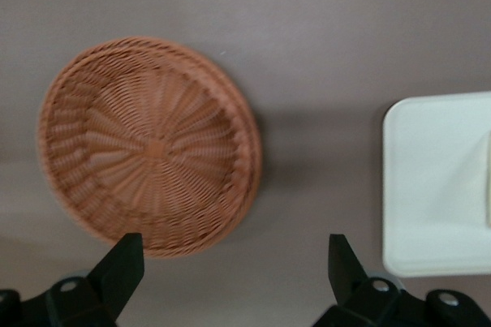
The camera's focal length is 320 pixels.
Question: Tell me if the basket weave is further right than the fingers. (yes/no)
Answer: no

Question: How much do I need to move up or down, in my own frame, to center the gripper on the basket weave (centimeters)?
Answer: up 0.6 centimetres

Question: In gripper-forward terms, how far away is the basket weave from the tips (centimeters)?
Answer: 28.2 centimetres

